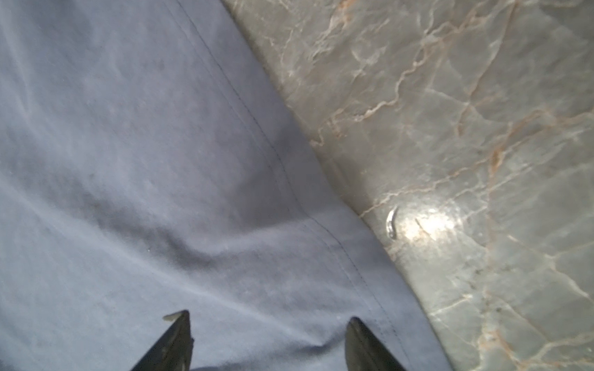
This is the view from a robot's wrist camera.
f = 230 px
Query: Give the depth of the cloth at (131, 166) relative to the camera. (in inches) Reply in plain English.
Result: Along the camera's viewing axis, the cloth at (131, 166) is 5.2 in out.
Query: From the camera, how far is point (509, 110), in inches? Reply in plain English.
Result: The camera sees point (509, 110) at a depth of 4.0 in.
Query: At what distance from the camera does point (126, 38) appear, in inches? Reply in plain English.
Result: The z-distance from the camera to point (126, 38) is 4.6 in.
